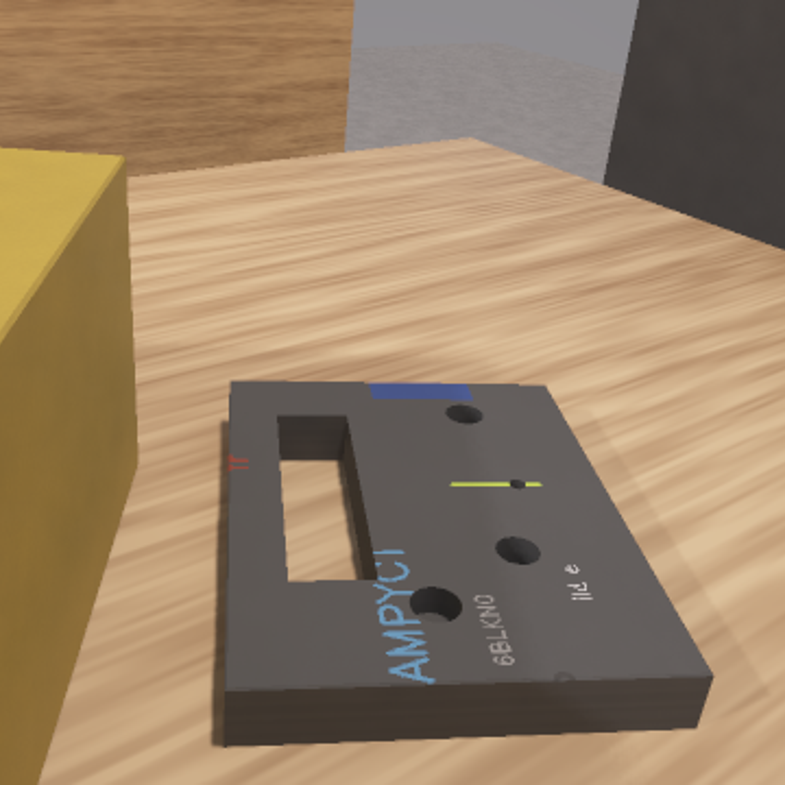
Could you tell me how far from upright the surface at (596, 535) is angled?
90°
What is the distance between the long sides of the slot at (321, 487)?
2 cm
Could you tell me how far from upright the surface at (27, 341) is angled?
0°
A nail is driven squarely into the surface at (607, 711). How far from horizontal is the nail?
0°
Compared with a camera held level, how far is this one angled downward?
28°
